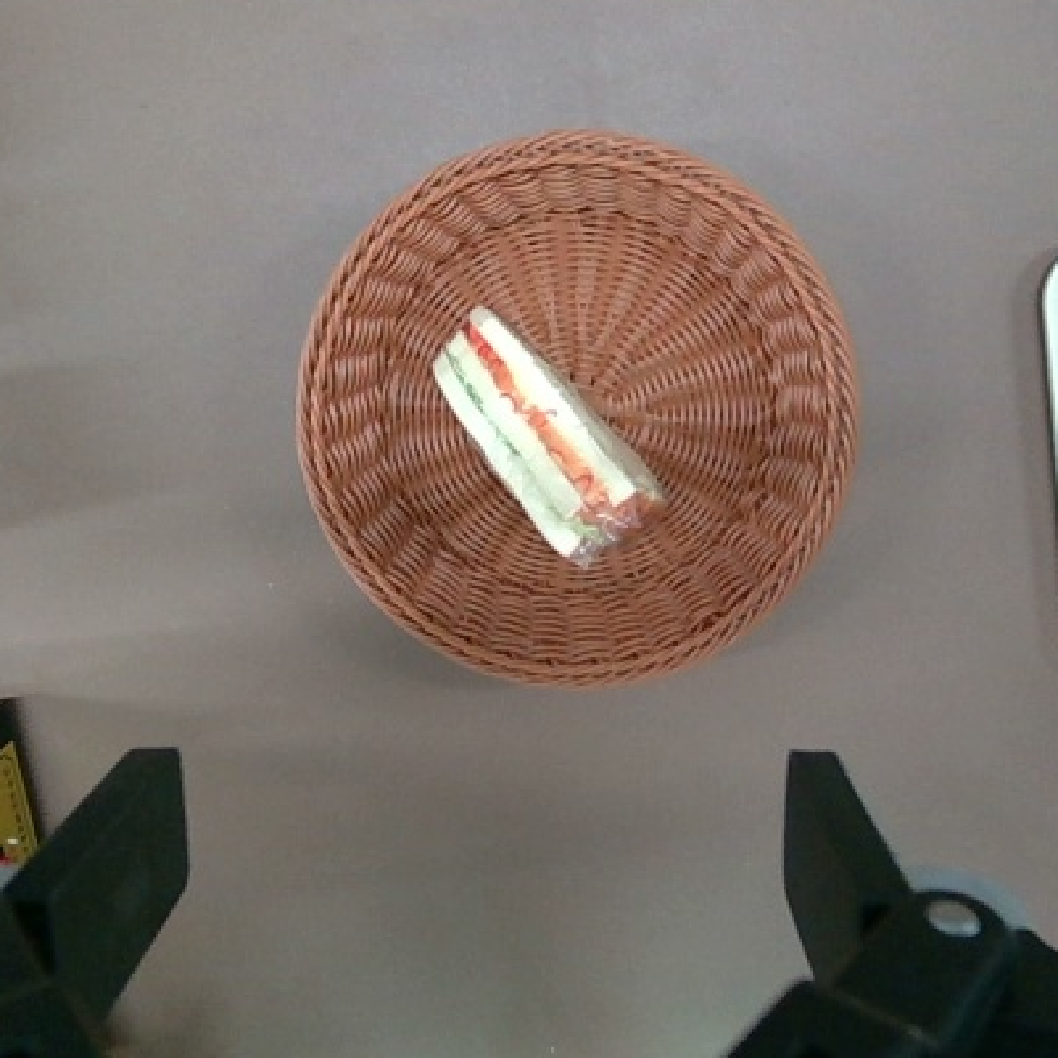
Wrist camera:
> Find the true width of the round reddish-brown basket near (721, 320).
Just about 29.2 centimetres.
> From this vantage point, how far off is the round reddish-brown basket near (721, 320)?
About 56.6 centimetres from the camera.
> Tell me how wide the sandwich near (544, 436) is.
I'd put it at 5.4 centimetres.
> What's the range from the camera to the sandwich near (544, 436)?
The depth is 49.2 centimetres.
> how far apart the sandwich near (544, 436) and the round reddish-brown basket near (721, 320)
Somewhere around 13.7 centimetres.
